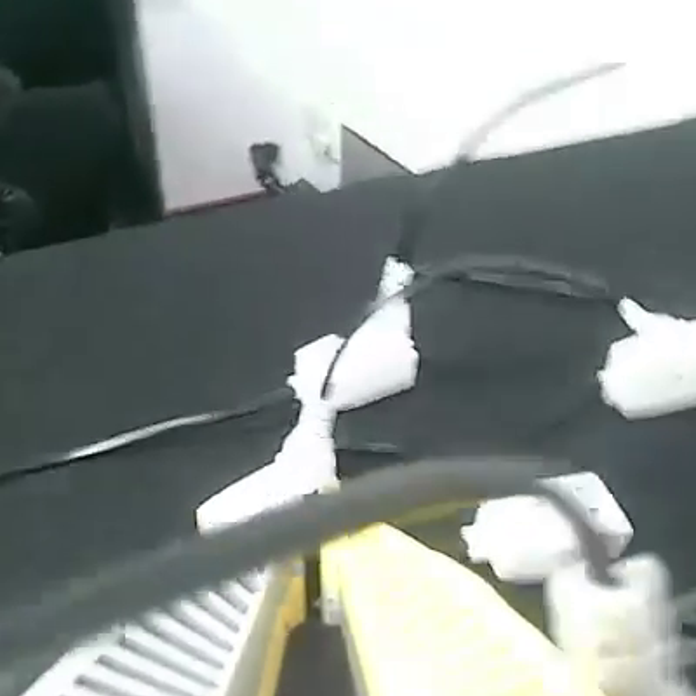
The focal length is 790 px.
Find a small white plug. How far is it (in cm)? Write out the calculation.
Pixel: (663, 369)
Edge pixels: (649, 417), (679, 319)
Size in pixels = sqrt((679 - 649)**2 + (417 - 319)**2) = 102 px
Real size ~ 4.6 cm
Depth = focal length * real size / size in pixels = 790 * 4.6 / 102 = 35.6 cm
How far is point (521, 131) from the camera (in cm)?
102.3
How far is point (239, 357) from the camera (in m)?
0.382
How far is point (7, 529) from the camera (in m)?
0.303
